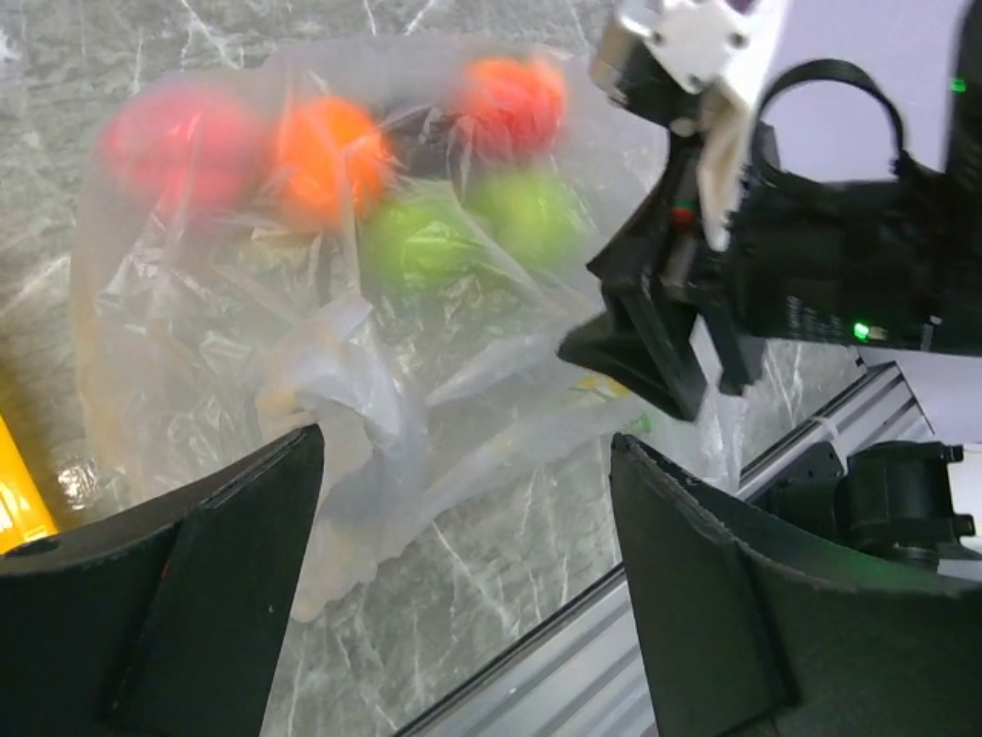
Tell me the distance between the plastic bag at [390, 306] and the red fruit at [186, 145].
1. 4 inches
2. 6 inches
2
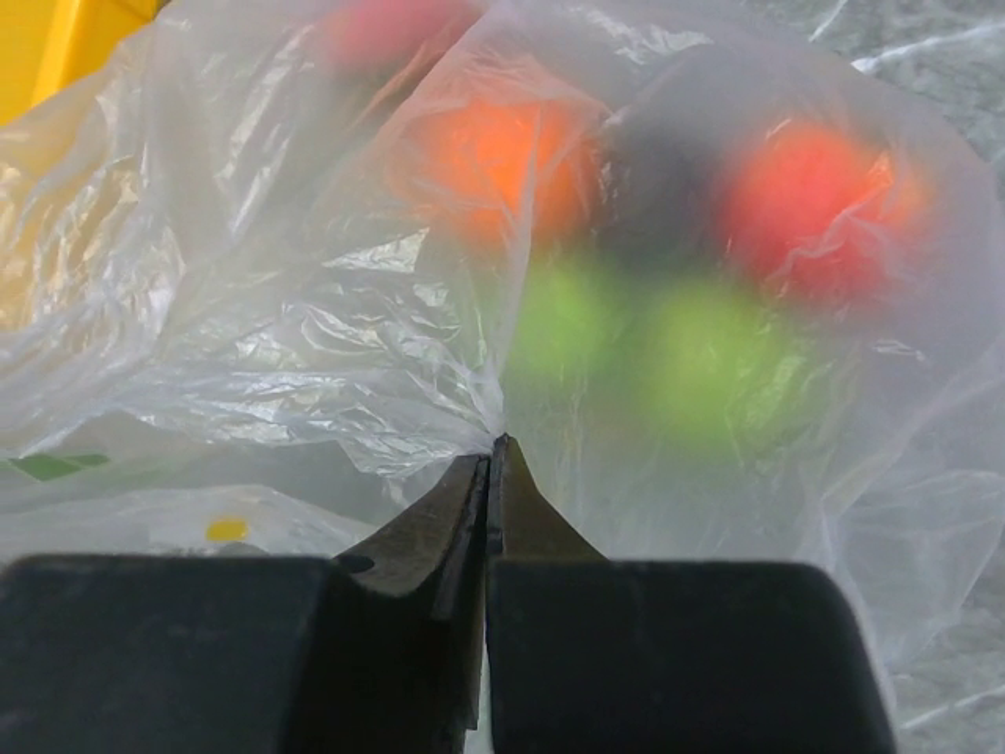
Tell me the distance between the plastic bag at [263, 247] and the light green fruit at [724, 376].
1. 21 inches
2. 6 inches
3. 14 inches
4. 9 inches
4
